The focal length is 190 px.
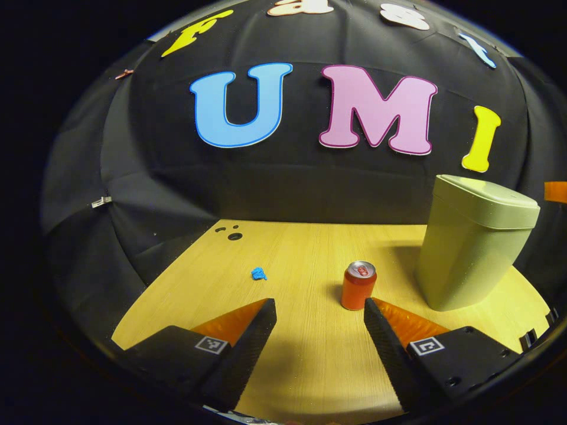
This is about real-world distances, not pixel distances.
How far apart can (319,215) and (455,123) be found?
613 millimetres

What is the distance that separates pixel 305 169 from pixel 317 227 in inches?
9.74

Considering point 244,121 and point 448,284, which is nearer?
point 448,284

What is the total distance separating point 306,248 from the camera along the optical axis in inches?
22.19

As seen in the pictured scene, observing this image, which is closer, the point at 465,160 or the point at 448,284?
the point at 448,284

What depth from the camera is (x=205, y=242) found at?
0.64m

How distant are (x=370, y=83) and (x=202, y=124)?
1.732ft

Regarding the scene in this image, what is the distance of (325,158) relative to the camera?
1.765 feet

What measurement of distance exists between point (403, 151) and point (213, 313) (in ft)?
2.28

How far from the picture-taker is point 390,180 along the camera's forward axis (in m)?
0.52

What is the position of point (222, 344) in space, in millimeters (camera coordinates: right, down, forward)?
(-36, 76, 72)

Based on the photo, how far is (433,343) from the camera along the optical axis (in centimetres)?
4.9

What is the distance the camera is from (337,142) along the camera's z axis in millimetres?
499

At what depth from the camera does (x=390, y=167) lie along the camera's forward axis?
1.644ft

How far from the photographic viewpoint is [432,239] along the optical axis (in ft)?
1.00

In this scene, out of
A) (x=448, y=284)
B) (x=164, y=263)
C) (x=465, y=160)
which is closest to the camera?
(x=448, y=284)

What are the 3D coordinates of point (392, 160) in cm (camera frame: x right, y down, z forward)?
(32.2, -18.6, 48.5)

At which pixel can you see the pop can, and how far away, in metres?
(358, 285), 0.290 metres
